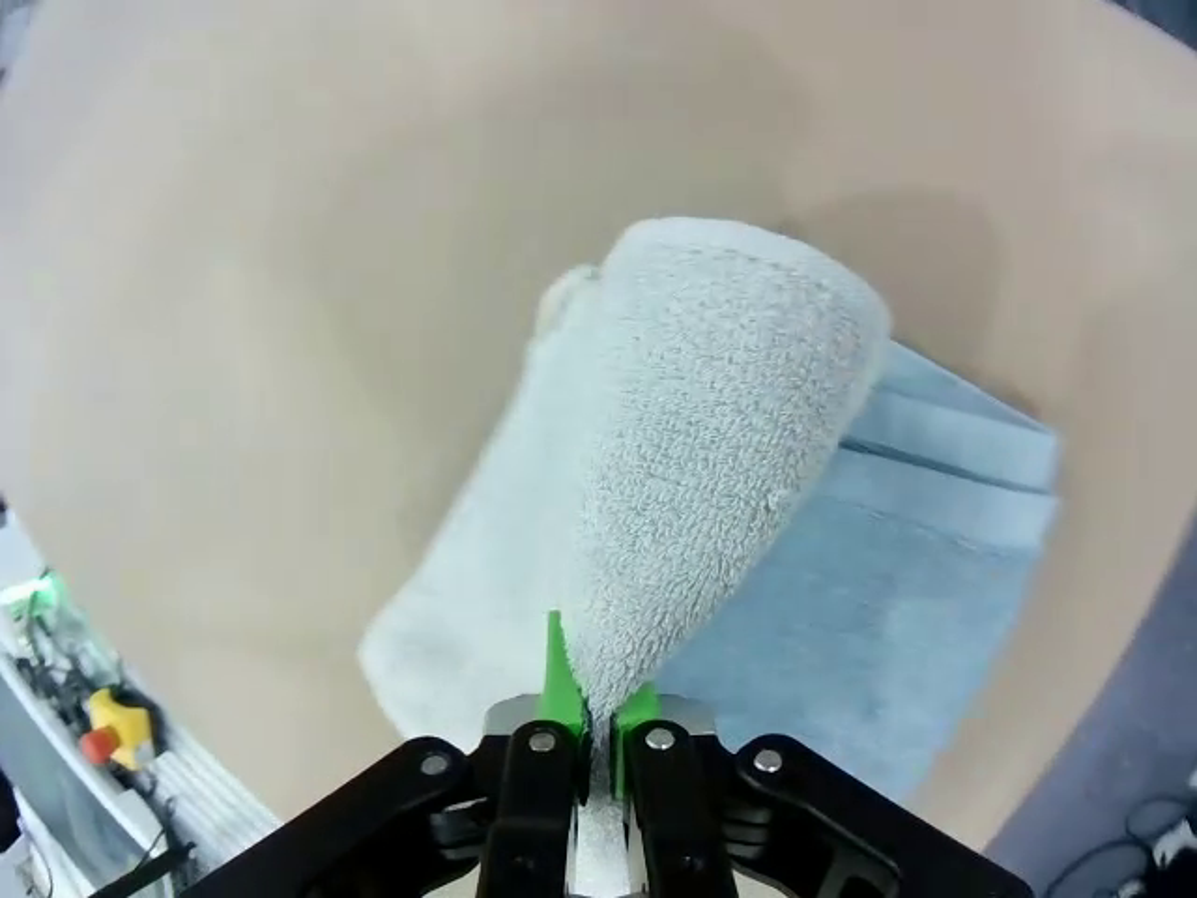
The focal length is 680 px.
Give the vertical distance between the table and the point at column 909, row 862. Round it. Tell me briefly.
Its height is 18 cm.

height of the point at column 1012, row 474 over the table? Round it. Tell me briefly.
It's 2 cm up.

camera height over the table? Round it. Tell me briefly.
It's 25 cm up.

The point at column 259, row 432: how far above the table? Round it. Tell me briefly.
Its height is 0 cm.

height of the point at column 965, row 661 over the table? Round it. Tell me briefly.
It's 3 cm up.

